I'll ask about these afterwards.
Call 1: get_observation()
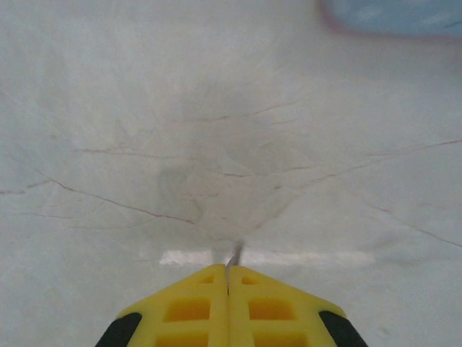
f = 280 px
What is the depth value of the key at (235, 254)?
Approximately 124 millimetres.
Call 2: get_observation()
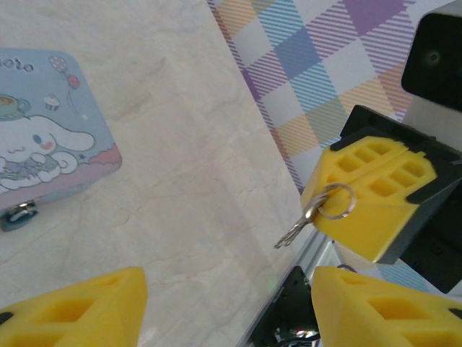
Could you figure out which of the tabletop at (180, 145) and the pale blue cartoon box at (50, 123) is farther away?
The tabletop.
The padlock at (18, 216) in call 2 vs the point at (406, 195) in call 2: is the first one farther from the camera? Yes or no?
Yes.
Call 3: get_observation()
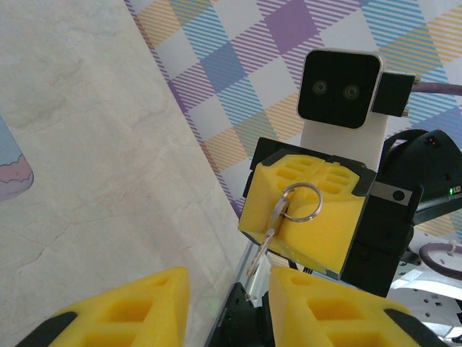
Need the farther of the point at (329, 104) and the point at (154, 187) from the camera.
The point at (154, 187).
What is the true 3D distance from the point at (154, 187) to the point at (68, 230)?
Approximately 173 millimetres.
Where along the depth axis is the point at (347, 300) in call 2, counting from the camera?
Approximately 69 millimetres.
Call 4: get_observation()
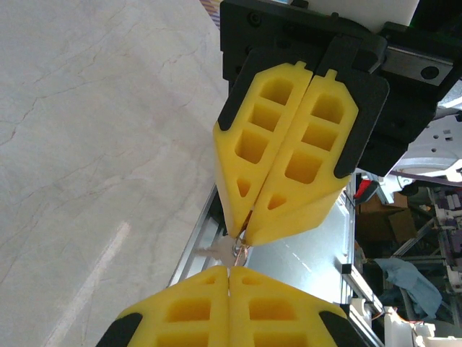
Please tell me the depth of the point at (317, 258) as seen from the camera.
Approximately 687 millimetres.
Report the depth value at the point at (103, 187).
Approximately 324 millimetres.
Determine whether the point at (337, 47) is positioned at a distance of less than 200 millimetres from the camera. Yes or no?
Yes.
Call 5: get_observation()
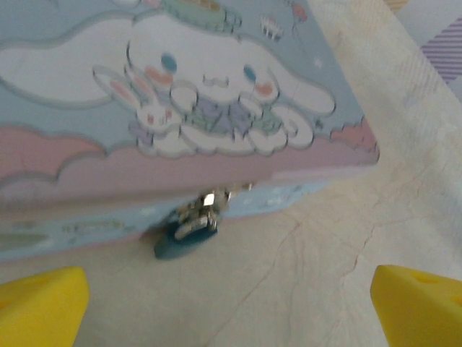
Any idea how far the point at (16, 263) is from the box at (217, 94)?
Approximately 106 millimetres.
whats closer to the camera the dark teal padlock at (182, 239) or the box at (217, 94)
The box.
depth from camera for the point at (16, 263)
Approximately 114 millimetres.
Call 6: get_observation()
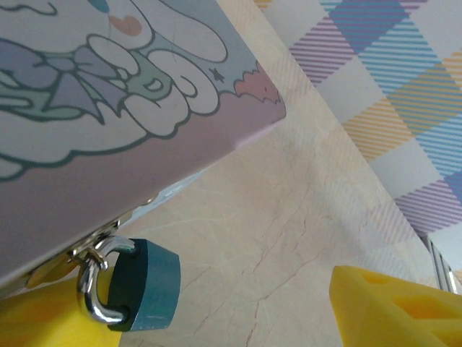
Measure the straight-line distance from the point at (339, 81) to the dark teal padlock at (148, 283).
Approximately 538 millimetres.
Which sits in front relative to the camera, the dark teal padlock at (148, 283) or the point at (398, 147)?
The dark teal padlock at (148, 283).
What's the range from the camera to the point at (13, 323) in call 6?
Approximately 60 millimetres.
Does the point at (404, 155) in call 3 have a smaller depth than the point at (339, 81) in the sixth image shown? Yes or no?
Yes.
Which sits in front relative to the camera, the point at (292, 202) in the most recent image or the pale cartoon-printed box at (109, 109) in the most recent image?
The pale cartoon-printed box at (109, 109) in the most recent image.
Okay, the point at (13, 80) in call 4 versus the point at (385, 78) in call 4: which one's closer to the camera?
The point at (385, 78) in call 4.
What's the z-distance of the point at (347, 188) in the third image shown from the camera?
Approximately 125 millimetres.
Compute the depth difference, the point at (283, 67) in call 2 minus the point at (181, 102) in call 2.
Approximately 201 millimetres.
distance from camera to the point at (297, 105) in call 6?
Approximately 366 millimetres.
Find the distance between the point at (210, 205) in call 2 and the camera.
Approximately 466 millimetres.
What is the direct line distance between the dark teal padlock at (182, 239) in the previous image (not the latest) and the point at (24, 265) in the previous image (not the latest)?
Approximately 65 millimetres.
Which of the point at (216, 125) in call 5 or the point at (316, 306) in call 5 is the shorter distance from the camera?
The point at (216, 125) in call 5.
